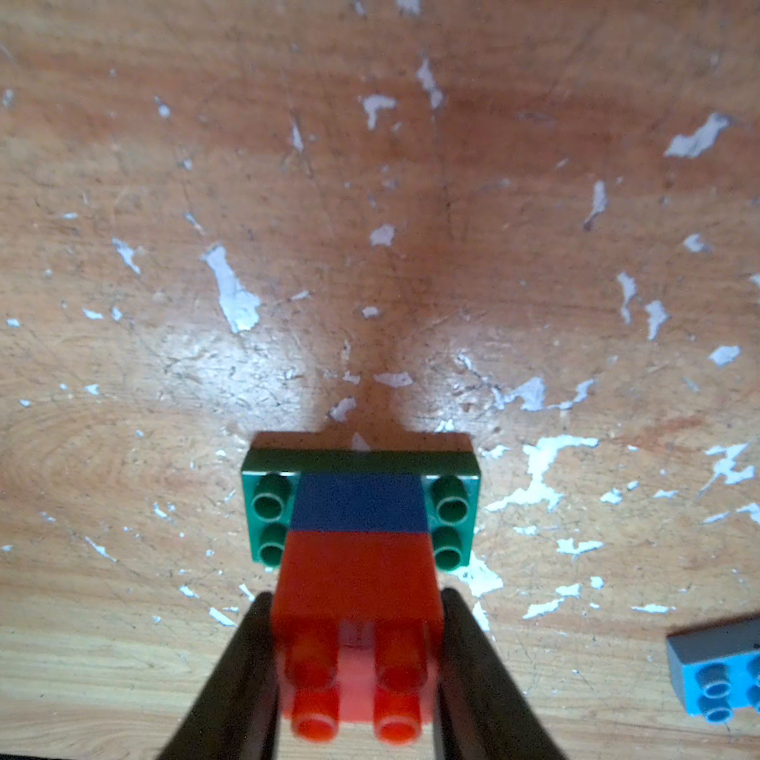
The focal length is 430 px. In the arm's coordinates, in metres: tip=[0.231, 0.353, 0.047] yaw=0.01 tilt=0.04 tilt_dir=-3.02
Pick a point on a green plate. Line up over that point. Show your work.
Green plate: at (268, 509)
Going straight down, the gripper lands at: (360, 613)
Gap right in the picture ≈ -0.026 m
Gap up in the picture ≈ 0.005 m
Picture right, in the arm's axes = (cos(yaw), sin(yaw)) = (cos(0.01), sin(0.01)) = (1.000, 0.010)
Picture up, in the arm's axes = (-sin(yaw), cos(yaw)) = (-0.010, 1.000)
Move = gap right * picture right + gap up * picture up = -0.026 * (1.000, 0.010) + 0.005 * (-0.010, 1.000) = (-0.026, 0.005) m
New position = tip + move = (0.231, 0.353) + (-0.026, 0.005) = (0.205, 0.358) m
Distance to move = sqrt((-0.026)^2 + 0.005^2) = 0.026 m
Lined up before the move (within 0.02 m)? 0.026 >= 0.02, so no
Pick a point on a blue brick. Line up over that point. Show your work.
Blue brick: at (358, 503)
Going straight down, the gripper lands at: (360, 613)
Gap right in the picture ≈ -0.002 m
Gap up in the picture ≈ 0.016 m
Picture right, in the arm's axes = (cos(yaw), sin(yaw)) = (cos(0.01), sin(0.01)) = (1.000, 0.010)
Picture up, in the arm's axes = (-sin(yaw), cos(yaw)) = (-0.010, 1.000)
Move = gap right * picture right + gap up * picture up = -0.002 * (1.000, 0.010) + 0.016 * (-0.010, 1.000) = (-0.002, 0.016) m
New position = tip + move = (0.231, 0.353) + (-0.002, 0.016) = (0.229, 0.369) m
Distance to move = sqrt((-0.002)^2 + 0.016^2) = 0.016 m
Lined up before the move (within 0.02 m)? 0.016 < 0.02, so yes
